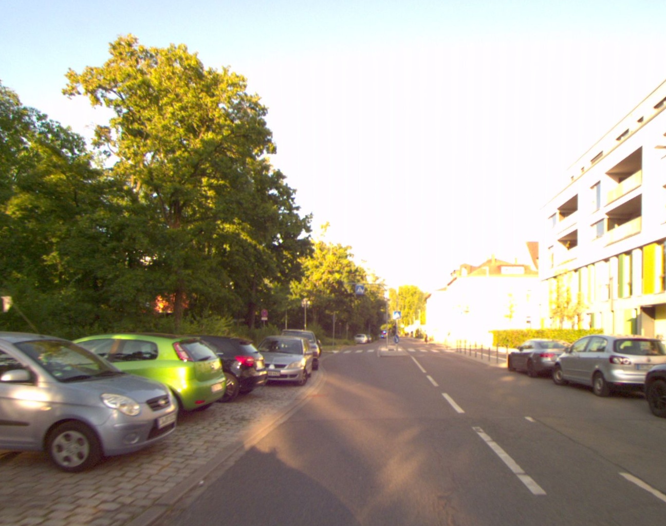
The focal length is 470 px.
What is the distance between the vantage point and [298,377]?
1320 centimetres

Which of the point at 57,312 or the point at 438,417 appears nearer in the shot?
the point at 438,417

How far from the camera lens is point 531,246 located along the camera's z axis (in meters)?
69.3

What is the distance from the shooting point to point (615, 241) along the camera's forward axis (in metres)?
30.2

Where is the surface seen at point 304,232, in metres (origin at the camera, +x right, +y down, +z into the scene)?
(-1.51, -1.69, 28.51)

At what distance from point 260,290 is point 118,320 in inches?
657

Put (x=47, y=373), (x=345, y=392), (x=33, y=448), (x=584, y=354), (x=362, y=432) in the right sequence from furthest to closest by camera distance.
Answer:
(x=345, y=392) → (x=584, y=354) → (x=362, y=432) → (x=47, y=373) → (x=33, y=448)

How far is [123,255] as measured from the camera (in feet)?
48.1

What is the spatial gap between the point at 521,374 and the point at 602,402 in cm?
640

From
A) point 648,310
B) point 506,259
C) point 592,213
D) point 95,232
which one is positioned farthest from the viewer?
point 506,259

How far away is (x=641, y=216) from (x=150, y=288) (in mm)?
27598

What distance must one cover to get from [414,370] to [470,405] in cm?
863

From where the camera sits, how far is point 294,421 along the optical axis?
9.13 m

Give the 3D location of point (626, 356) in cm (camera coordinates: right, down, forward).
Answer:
(687, 212, 1005)

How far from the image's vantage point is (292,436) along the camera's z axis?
7.50 m

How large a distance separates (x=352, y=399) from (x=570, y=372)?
6.17 m

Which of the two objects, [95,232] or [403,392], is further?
[95,232]

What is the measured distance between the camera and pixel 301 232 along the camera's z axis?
92.5 feet

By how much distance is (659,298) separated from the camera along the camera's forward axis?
24.8 m

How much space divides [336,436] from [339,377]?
10308 mm

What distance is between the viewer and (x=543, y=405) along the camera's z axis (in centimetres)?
892

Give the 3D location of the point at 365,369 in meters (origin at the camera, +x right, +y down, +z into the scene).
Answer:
(1.53, 4.77, 20.60)

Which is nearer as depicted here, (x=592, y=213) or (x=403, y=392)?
(x=403, y=392)
